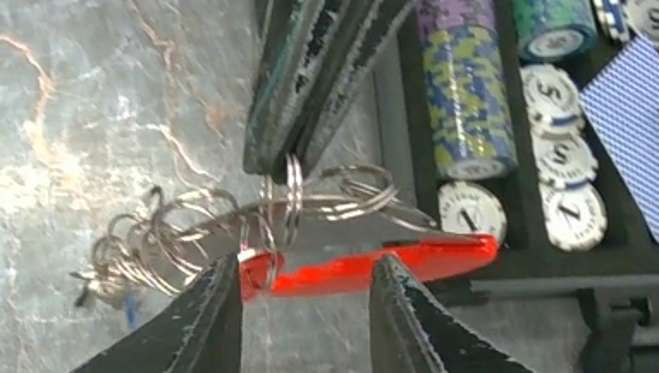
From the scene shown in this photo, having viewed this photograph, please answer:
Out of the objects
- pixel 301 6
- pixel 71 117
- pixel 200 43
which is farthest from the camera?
pixel 200 43

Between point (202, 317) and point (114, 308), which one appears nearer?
point (202, 317)

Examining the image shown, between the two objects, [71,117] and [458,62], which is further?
[71,117]

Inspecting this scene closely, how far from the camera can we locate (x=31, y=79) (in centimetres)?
37.4

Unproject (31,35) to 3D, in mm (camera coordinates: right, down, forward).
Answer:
(-154, -78, 380)

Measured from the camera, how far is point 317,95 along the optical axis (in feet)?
0.461

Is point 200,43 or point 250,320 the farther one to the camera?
point 200,43

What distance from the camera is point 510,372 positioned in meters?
0.089

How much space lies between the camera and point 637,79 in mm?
369

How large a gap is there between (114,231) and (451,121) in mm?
165

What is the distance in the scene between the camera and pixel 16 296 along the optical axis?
1.130ft

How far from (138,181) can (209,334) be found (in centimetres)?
28.2

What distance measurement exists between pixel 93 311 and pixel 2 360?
1.77 inches

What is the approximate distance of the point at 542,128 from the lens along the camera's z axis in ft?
1.239

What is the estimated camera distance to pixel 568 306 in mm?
404

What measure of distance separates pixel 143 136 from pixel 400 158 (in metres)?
0.131

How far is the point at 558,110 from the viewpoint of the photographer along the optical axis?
0.384 meters

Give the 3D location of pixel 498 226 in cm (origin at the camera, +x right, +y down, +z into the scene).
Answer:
(8.2, 1.9, 36.4)

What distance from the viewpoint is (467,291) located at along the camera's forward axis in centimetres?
33.4

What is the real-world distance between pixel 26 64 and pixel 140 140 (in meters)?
0.070

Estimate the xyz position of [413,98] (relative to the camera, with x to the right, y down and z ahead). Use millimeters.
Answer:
(40, -42, 357)

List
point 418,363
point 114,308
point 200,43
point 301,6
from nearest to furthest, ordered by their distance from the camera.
1. point 418,363
2. point 301,6
3. point 114,308
4. point 200,43
